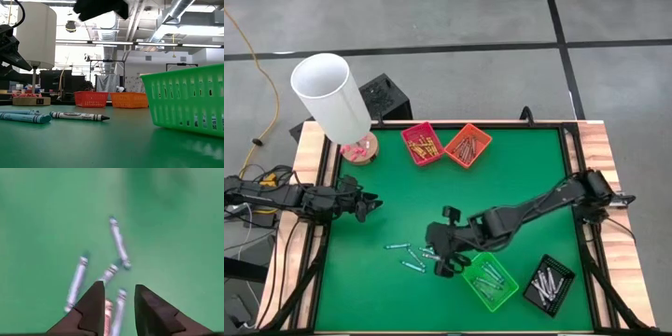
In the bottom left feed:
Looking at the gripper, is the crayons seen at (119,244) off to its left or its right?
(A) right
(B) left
(A) right
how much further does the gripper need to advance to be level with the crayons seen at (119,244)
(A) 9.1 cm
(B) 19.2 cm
(B) 19.2 cm
